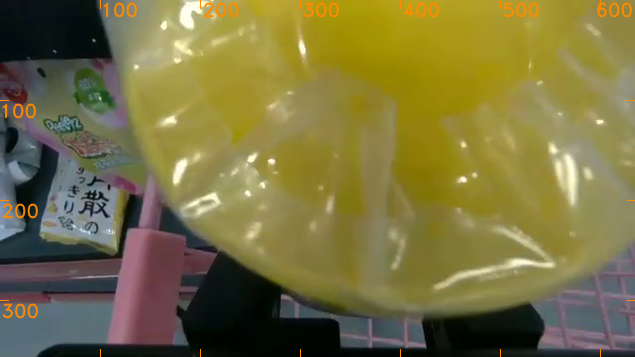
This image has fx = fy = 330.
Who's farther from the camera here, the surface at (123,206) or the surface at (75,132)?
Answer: The surface at (123,206).
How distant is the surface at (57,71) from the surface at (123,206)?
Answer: 0.212 metres.
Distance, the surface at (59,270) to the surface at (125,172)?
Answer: 0.243 metres.
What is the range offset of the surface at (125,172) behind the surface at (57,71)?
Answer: 0.083 metres.
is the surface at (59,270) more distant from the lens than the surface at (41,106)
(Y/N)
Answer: Y.
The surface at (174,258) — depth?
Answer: 0.160 metres.
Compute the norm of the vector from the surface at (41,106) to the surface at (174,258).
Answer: 0.222 metres.
